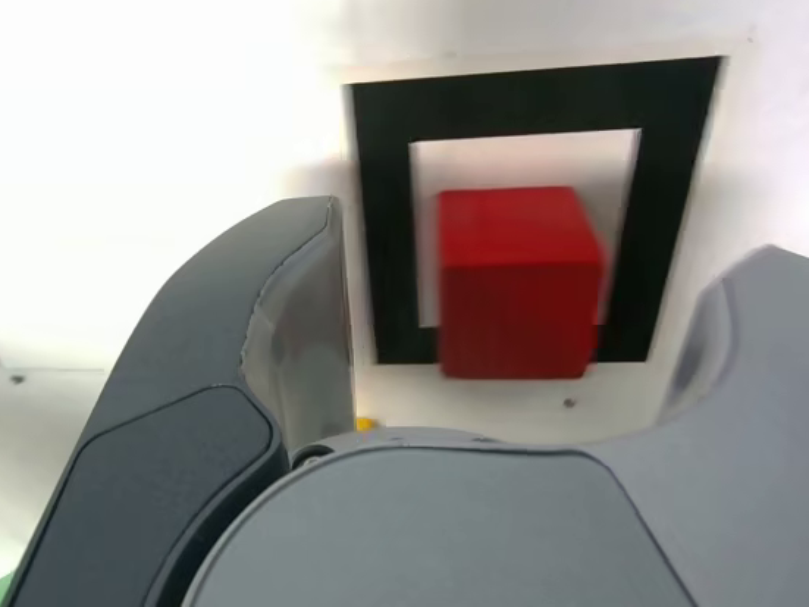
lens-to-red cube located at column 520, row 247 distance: 14.6 centimeters
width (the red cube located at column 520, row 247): 3.9 centimeters
